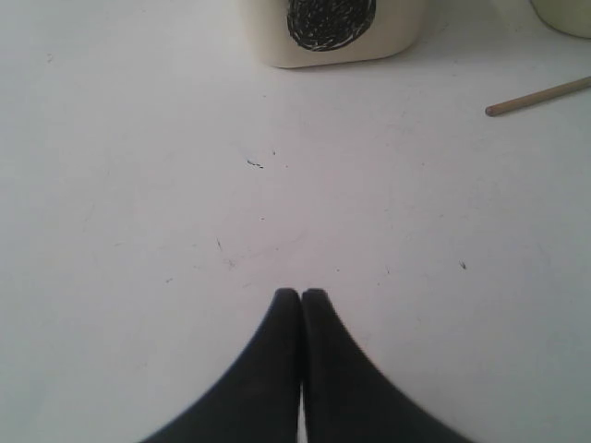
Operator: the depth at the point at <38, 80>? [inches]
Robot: 15.3 in.
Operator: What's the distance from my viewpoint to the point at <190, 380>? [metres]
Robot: 0.210 m.
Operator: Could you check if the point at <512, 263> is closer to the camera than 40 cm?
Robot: Yes.
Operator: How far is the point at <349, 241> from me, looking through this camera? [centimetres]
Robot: 25.7 cm.
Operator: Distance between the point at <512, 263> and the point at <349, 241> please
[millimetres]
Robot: 85 mm.
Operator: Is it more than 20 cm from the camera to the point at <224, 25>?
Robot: Yes.
